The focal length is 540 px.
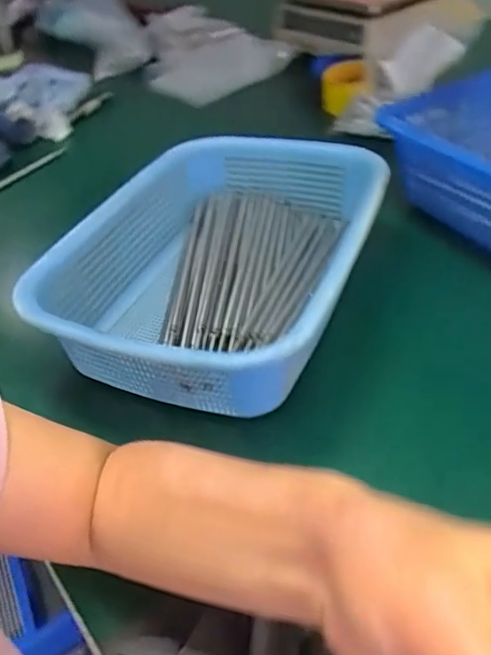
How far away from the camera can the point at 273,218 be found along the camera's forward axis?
57.4 centimetres

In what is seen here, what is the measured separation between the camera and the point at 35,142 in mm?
799

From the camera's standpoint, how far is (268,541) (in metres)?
0.203

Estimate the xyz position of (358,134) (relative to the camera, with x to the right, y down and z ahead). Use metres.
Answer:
(0.150, -0.257, 0.724)

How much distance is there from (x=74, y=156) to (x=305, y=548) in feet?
3.002

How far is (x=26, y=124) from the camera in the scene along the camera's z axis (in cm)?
79.2

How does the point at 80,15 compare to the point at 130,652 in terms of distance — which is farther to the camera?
the point at 80,15

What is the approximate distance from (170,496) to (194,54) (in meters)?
0.842

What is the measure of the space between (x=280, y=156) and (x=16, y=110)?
0.455 metres

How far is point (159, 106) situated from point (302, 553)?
32.68 inches

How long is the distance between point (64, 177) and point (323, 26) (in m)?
0.501

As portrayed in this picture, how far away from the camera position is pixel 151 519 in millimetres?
261

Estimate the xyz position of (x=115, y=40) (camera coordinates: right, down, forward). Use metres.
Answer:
(-0.211, -0.468, 0.893)

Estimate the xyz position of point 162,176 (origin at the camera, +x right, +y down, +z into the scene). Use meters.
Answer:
(-0.090, -0.163, 0.587)

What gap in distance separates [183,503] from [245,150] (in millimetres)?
433

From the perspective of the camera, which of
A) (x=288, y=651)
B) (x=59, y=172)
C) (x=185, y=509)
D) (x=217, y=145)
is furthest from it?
(x=59, y=172)

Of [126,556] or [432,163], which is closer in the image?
[126,556]

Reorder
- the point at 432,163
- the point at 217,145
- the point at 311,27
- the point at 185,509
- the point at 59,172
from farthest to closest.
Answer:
the point at 59,172 > the point at 311,27 > the point at 217,145 > the point at 432,163 > the point at 185,509

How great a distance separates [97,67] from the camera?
934 millimetres

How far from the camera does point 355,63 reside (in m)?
0.773

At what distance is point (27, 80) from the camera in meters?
0.876

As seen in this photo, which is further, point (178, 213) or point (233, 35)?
point (233, 35)

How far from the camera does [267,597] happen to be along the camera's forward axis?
207 mm
